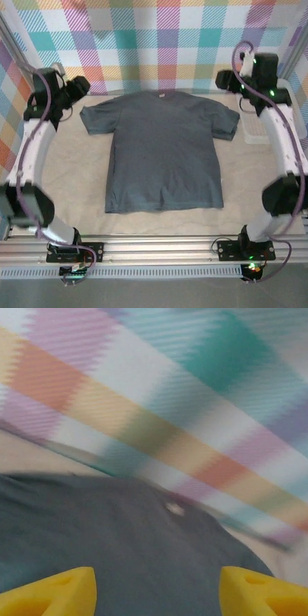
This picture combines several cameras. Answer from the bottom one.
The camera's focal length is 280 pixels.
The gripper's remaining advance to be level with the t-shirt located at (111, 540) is 0.307 meters.
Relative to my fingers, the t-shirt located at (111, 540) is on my left.
